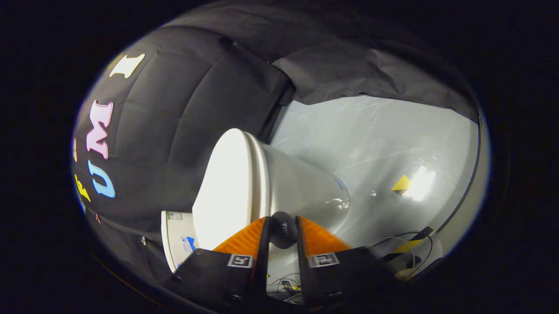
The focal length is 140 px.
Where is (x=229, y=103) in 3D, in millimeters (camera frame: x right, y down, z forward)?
(-267, -337, 619)

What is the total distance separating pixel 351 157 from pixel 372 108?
0.248 meters

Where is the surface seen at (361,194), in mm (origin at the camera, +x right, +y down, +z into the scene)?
(248, 116, 396)

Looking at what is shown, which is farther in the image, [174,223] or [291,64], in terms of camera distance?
[291,64]

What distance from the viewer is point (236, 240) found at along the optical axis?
92 millimetres

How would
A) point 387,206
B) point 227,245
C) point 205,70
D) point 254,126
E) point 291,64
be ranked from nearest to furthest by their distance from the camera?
point 227,245, point 387,206, point 205,70, point 291,64, point 254,126

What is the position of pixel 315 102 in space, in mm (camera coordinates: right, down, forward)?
(177, -375, 703)

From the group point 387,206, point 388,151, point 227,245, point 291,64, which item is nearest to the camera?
point 227,245

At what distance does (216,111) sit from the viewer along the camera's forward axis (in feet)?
1.980

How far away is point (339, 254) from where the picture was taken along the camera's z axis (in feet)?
0.208

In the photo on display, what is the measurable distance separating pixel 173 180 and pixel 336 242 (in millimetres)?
893

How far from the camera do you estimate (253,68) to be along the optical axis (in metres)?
0.575

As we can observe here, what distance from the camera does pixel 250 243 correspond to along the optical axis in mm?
90

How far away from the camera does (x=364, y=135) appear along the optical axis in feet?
1.481

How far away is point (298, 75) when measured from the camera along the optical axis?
2.088ft

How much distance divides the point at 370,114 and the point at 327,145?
229mm

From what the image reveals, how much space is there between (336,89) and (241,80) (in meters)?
0.470

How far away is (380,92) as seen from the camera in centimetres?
41.9

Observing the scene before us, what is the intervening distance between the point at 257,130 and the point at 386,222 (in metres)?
0.795

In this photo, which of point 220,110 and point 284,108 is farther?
point 284,108

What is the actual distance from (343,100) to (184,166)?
2.932 feet

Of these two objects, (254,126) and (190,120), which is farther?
(254,126)

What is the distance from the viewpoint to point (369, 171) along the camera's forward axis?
401 mm
